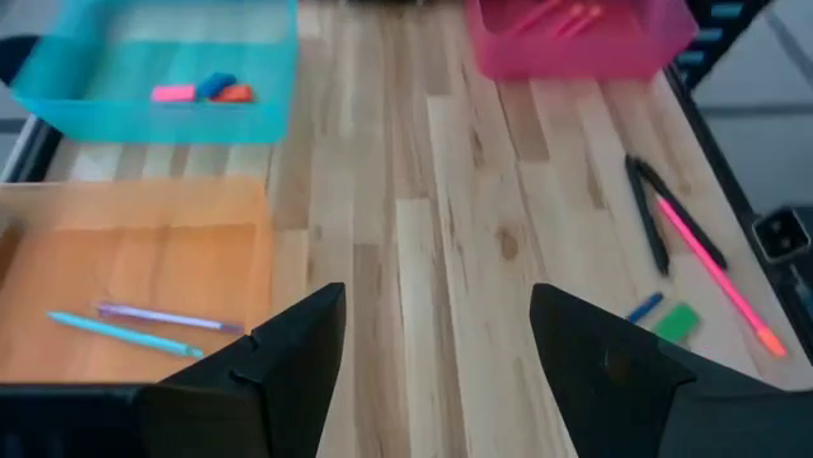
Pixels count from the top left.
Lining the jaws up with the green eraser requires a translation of 23.6 cm to the right and 15.1 cm down.
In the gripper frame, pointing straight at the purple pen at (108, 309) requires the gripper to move down.
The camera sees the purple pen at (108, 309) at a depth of 35.9 cm.
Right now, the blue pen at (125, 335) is 35.2 cm from the gripper tips.
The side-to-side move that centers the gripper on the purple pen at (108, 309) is 27.6 cm to the left.
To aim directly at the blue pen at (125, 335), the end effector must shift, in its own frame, down.
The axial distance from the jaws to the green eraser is 22.8 cm.
